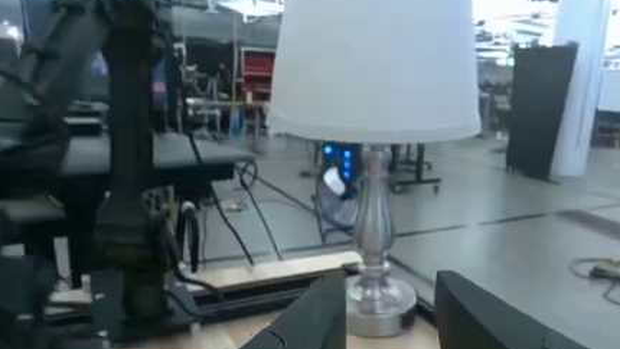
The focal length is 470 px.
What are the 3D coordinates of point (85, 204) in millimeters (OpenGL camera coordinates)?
(-433, -59, -938)

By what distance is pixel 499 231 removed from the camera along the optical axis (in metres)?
3.715

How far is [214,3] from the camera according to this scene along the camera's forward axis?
16.764 ft

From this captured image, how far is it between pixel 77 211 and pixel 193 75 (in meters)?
4.452

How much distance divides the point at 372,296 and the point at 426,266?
8.131ft

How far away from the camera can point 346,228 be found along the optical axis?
11.559 feet

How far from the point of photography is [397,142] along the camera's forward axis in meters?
0.478

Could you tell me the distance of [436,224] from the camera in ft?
12.567

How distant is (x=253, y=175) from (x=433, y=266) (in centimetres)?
257.4

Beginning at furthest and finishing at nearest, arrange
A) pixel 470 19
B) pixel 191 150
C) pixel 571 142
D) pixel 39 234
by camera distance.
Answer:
pixel 571 142
pixel 191 150
pixel 39 234
pixel 470 19

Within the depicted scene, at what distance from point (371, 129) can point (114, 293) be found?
0.420 meters

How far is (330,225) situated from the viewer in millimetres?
3608

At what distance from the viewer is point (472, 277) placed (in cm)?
283.6

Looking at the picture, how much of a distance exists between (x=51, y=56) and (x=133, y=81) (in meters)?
0.133

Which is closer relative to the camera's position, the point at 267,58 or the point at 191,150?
the point at 191,150

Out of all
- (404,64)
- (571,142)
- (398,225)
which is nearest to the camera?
(404,64)

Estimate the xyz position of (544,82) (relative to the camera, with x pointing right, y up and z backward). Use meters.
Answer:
(2.698, 1.052, -5.246)

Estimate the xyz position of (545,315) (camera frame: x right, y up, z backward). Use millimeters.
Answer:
(1271, -757, -2379)

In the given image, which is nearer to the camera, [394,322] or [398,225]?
[394,322]

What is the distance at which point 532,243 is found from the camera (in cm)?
346.3

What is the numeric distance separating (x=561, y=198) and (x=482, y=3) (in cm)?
253.3

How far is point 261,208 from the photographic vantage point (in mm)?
4055

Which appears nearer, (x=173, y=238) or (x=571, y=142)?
(x=173, y=238)
